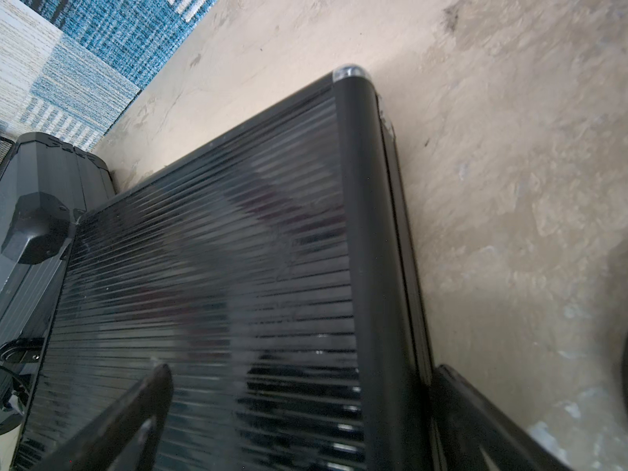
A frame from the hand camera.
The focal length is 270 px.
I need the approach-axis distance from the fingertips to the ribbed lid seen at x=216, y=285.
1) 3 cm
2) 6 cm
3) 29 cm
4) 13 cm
2) 6 cm
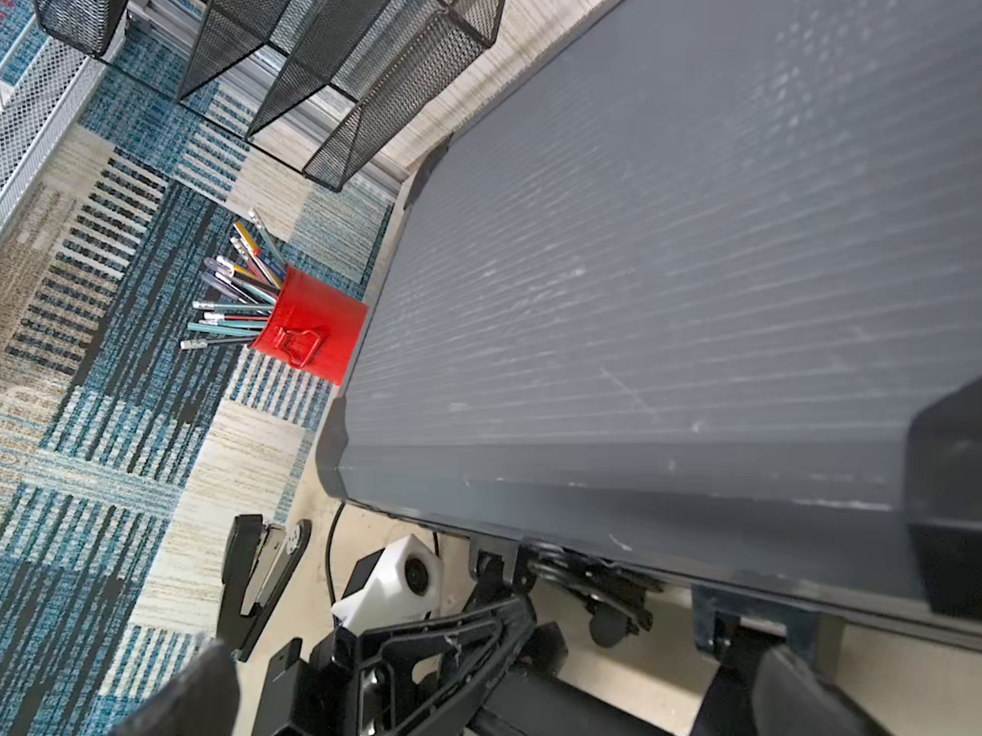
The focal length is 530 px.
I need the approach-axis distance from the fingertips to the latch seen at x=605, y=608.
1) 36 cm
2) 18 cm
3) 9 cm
3) 9 cm
